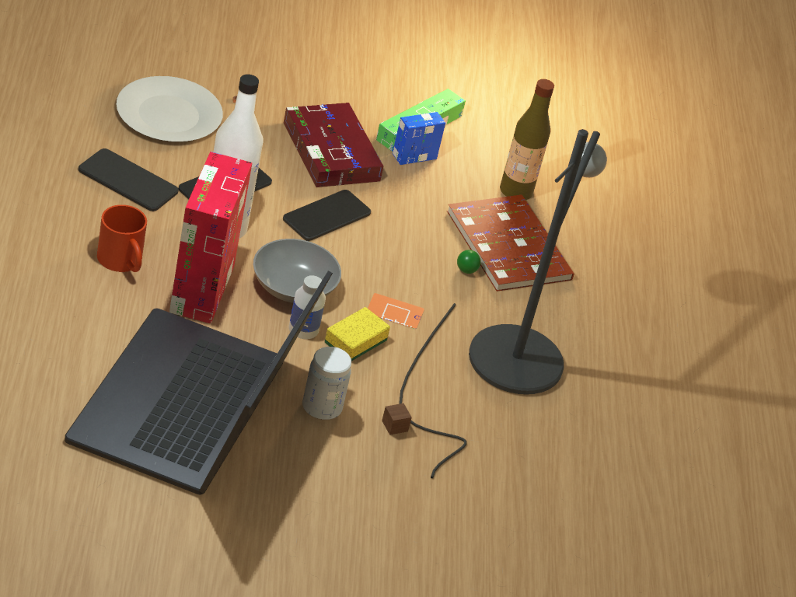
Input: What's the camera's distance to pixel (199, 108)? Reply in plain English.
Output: Approximately 3.94 meters.
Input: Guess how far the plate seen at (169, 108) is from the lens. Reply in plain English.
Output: Somewhere near 3.93 meters.
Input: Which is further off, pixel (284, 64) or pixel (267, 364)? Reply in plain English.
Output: Pixel (284, 64) is the more distant one.
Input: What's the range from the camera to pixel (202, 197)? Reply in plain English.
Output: Estimated at 3.42 meters.
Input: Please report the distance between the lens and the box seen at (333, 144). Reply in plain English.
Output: Estimated at 3.88 meters.
